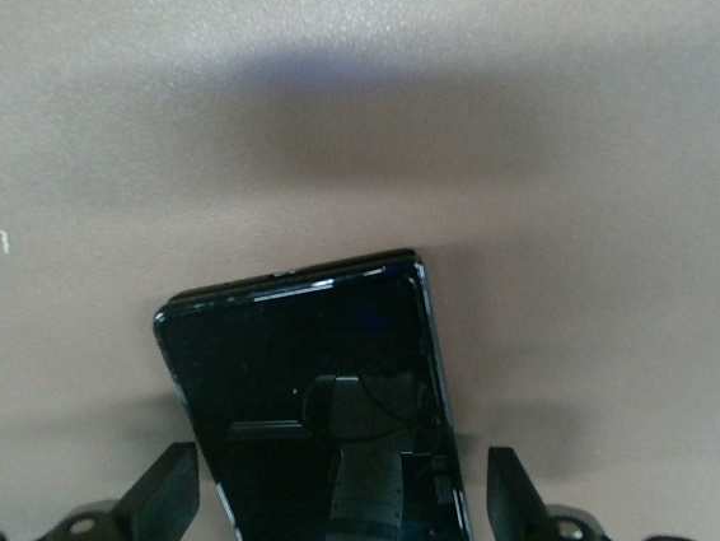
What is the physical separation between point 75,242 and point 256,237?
1.88 inches

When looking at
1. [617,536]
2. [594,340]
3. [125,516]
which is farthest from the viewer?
[617,536]

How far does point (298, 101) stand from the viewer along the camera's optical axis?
0.117 metres

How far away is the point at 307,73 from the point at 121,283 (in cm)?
7.4

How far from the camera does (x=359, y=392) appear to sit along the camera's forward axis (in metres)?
0.134

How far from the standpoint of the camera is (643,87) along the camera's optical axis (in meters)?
0.113

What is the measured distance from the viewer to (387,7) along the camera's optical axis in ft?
0.360

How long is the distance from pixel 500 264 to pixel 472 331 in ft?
0.069

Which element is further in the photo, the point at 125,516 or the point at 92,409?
the point at 92,409

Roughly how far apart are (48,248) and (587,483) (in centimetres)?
17.3

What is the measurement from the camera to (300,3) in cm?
11.0

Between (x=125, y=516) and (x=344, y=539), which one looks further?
(x=344, y=539)

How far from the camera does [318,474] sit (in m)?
0.143

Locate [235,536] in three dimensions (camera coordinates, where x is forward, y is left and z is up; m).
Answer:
(0.165, 0.042, -0.090)

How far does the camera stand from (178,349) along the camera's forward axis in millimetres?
132

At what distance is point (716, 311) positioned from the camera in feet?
0.432

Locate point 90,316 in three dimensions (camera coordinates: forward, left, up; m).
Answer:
(0.138, 0.074, -0.013)

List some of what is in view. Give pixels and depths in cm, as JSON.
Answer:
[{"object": "phone", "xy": [307, 377], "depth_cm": 13.3}]
